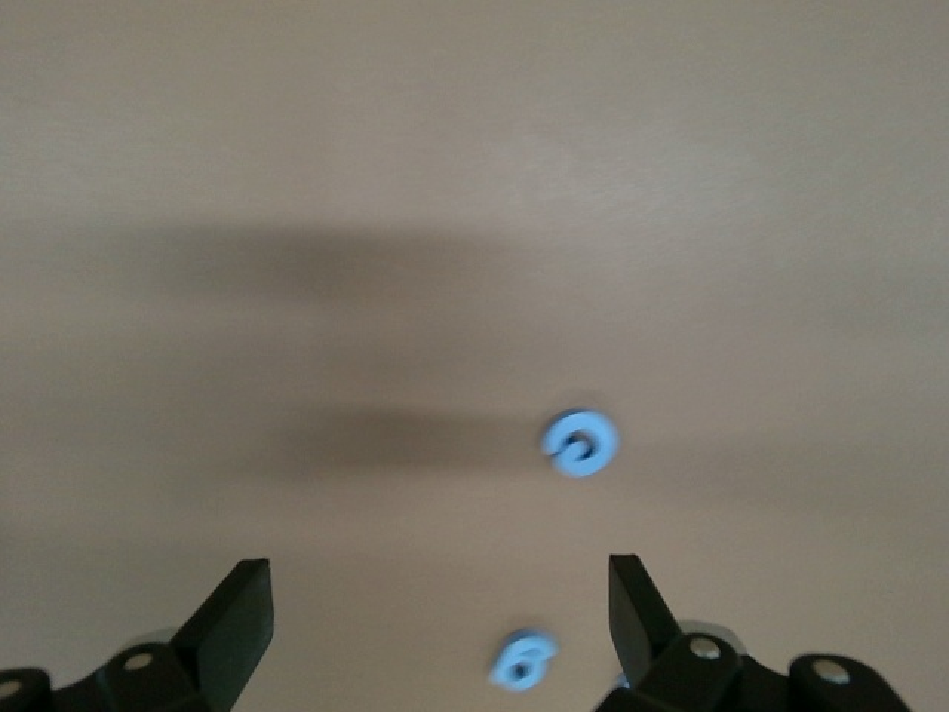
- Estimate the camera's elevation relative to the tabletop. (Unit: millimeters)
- 262 millimeters
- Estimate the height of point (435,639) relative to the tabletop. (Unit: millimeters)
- 0 millimeters
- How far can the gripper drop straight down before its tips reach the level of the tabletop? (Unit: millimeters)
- 116 millimeters
